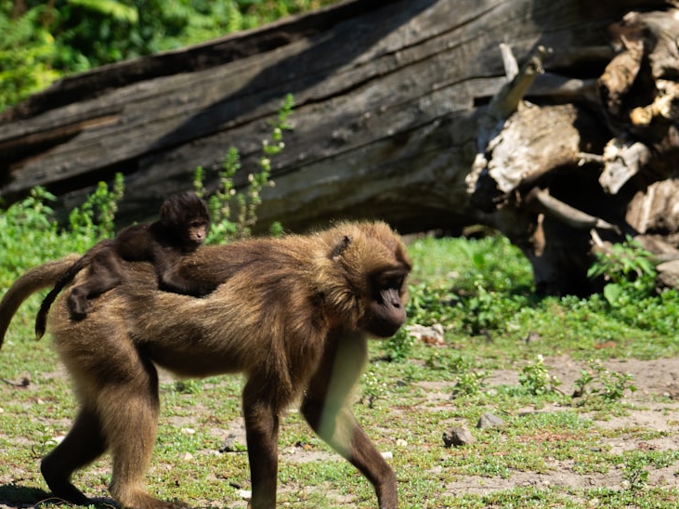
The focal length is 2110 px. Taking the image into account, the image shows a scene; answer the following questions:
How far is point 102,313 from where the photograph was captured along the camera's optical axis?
11435 mm

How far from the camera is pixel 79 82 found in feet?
86.0

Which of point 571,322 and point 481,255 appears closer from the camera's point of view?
point 571,322

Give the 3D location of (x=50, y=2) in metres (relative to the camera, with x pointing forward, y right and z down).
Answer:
(35.57, -4.84, -4.23)

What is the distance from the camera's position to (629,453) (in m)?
12.8

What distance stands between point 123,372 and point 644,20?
10.1 metres

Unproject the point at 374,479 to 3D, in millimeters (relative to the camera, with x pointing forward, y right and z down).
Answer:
(11407, 191, 1217)

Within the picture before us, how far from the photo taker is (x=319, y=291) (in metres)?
11.3

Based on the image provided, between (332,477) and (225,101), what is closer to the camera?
(332,477)

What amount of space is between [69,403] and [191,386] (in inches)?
44.5

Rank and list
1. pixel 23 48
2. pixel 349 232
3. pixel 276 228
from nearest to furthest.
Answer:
pixel 349 232 < pixel 276 228 < pixel 23 48

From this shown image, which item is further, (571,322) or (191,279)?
(571,322)

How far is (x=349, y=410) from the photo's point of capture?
11.8m

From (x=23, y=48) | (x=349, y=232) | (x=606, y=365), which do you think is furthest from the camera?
(x=23, y=48)

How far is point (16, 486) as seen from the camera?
40.9ft

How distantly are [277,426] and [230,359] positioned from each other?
738 mm

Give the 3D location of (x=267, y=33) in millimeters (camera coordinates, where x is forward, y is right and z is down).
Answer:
(25148, -861, -2622)

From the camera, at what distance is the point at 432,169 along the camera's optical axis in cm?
2297

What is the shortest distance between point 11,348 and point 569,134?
5.80 meters

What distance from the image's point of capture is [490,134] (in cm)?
2031

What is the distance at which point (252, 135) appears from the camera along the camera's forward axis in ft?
80.3

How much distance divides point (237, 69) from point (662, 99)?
6956 millimetres

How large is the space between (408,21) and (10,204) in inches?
240
